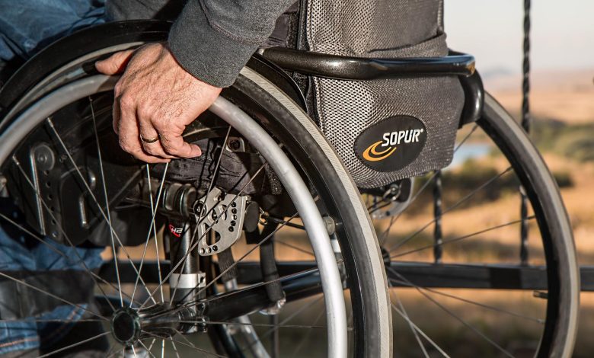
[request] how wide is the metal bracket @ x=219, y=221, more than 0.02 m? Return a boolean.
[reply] True
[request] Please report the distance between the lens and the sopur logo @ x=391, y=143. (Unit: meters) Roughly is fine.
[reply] ~1.2 m.
